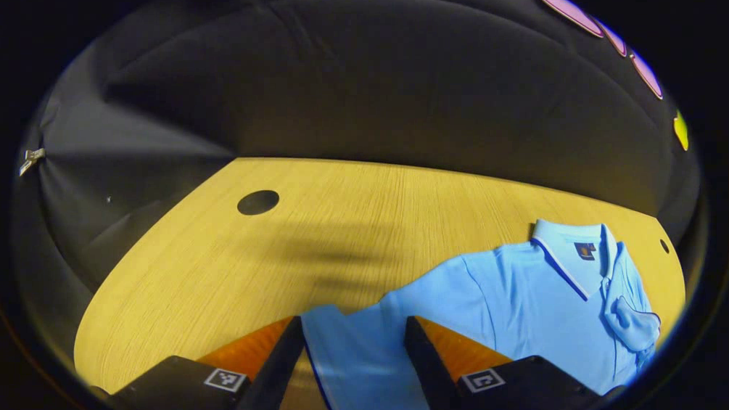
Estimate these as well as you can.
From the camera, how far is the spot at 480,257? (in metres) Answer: Around 0.186m.
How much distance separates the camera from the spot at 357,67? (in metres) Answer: Estimated at 0.199m.
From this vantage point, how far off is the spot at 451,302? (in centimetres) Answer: 14.8cm, roughly.
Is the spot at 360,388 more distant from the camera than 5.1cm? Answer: yes
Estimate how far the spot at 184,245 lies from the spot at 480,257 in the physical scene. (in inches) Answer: ~11.6in
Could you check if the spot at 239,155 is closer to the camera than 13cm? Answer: no
